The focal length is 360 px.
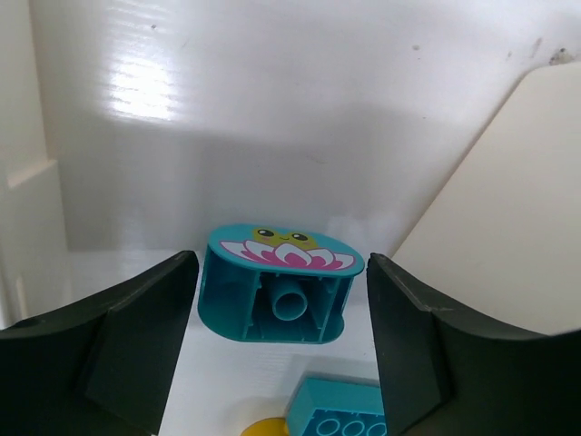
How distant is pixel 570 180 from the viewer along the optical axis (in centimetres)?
11.0

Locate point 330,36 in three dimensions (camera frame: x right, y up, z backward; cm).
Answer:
(1.6, 7.1, -13.6)

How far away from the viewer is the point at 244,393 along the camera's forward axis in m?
0.196

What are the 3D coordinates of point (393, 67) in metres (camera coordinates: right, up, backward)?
(0.042, 0.063, -0.146)

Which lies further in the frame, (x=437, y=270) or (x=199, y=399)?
(x=199, y=399)

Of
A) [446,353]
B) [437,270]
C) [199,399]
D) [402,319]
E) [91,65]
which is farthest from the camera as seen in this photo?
[199,399]

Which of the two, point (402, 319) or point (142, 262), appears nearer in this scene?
point (402, 319)

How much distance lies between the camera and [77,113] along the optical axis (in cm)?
12.8

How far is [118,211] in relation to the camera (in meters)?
0.144

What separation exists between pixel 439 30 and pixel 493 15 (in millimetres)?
25

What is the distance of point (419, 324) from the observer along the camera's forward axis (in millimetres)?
81

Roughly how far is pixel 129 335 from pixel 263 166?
0.275 ft

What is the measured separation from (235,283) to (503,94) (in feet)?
0.478

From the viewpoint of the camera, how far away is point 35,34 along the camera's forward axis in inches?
4.59

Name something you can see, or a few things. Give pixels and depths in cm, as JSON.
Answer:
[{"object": "rounded teal plastic brick", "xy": [277, 304], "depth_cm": 13.2}]

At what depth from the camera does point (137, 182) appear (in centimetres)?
14.2

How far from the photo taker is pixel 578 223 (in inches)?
3.96

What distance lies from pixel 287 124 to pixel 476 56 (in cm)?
8.7
